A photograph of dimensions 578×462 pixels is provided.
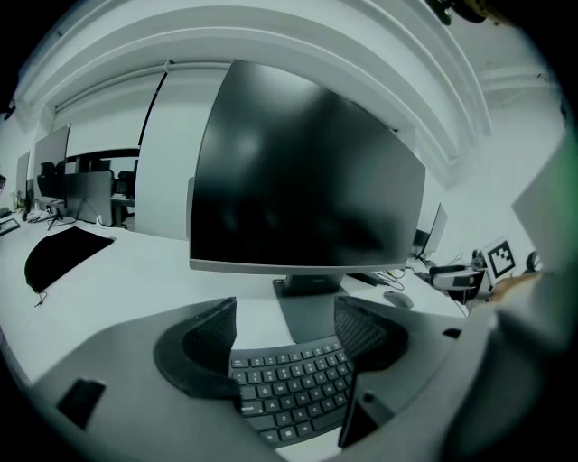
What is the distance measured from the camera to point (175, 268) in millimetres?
315

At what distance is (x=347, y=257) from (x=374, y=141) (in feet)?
0.770

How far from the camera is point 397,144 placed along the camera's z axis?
23.4 cm

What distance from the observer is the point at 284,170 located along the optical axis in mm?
177

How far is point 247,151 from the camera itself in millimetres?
156

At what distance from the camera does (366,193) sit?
0.753 feet

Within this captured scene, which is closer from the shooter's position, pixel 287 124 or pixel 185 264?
pixel 287 124

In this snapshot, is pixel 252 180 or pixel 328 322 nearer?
pixel 252 180

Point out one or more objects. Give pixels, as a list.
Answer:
- keys (293, 389)

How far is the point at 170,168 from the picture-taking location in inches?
16.42

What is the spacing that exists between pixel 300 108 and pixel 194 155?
49.2 cm

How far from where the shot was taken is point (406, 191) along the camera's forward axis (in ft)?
0.896

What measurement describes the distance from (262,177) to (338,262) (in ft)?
0.639

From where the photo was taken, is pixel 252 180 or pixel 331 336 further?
pixel 331 336

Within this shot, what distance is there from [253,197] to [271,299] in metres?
0.248

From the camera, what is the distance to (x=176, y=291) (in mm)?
244

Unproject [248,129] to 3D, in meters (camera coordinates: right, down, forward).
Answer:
(-0.052, -0.130, 0.149)

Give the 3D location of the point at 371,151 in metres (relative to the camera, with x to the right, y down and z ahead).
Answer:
(0.156, -0.150, 0.214)
